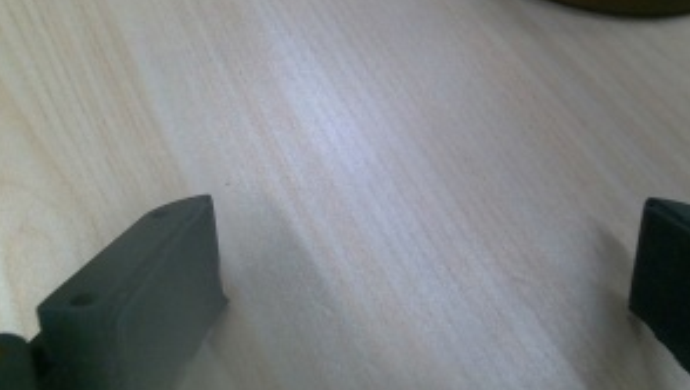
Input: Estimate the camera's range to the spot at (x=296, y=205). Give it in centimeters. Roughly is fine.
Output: ~11 cm
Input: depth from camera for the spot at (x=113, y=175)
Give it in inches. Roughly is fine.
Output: ~5 in
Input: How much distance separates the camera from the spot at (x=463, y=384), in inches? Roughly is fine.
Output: ~4 in
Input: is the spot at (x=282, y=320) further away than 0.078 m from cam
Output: Yes
